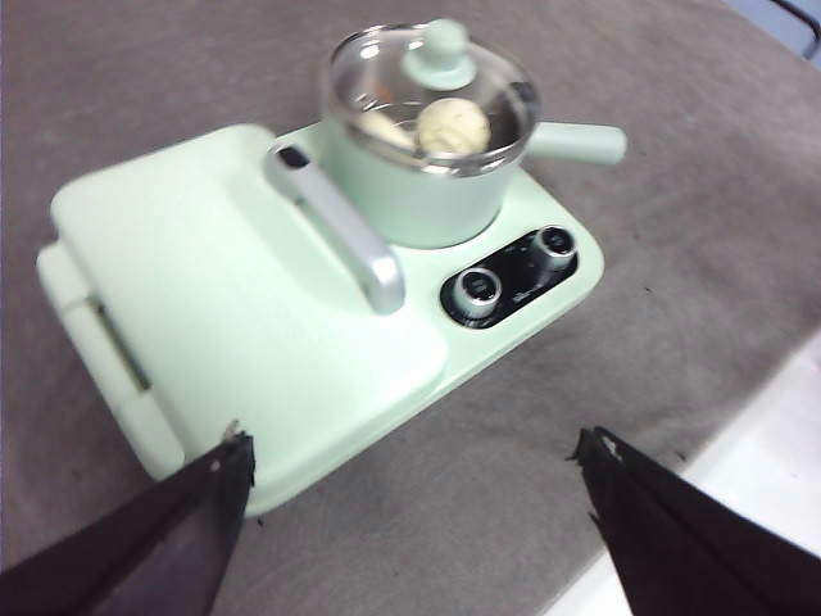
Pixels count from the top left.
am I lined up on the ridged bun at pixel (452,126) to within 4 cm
nope
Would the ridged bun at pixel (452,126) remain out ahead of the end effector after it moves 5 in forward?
yep
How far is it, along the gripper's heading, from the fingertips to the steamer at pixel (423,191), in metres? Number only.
0.293
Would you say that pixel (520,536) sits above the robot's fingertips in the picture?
nope
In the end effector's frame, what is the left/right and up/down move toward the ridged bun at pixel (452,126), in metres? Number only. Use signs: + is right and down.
(0.022, -0.047)
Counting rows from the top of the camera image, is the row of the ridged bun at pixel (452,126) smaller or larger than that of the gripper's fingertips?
smaller
